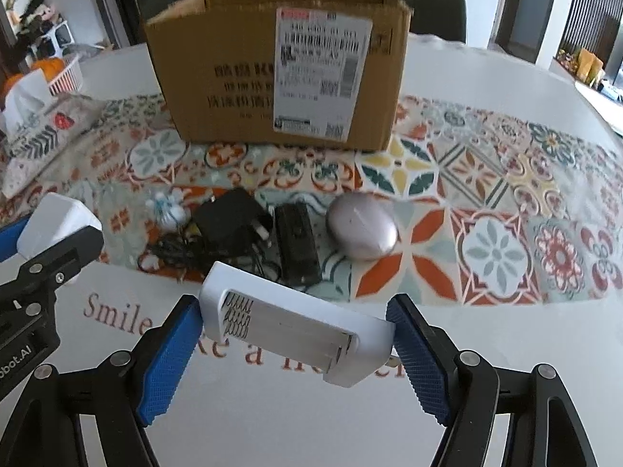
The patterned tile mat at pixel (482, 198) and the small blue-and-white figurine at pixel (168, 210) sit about 301 mm from each other.
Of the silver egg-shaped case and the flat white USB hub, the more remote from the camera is the silver egg-shaped case.
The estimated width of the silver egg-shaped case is 48 mm.
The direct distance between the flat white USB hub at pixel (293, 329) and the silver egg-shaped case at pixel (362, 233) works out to 121 mm.
